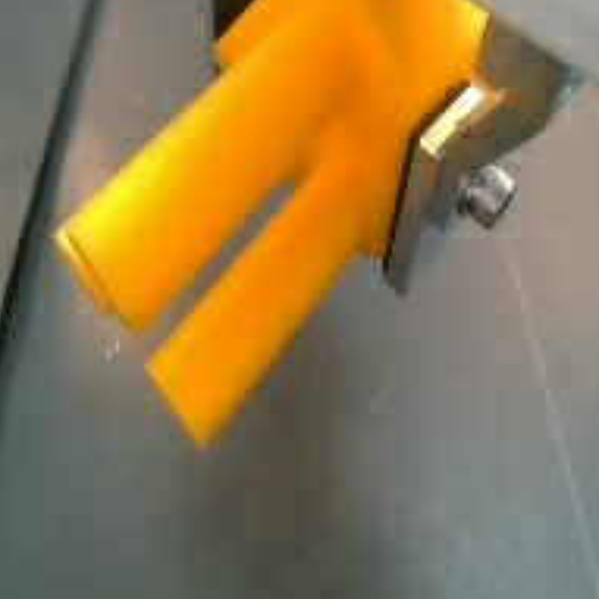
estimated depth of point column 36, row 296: 0.239 m
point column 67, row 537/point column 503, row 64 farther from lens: point column 67, row 537
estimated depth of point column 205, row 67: 0.311 m
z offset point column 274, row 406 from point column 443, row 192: 0.107 m
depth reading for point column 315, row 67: 0.101 m
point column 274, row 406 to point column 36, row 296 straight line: 0.127 m
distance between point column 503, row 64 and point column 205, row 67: 0.252 m
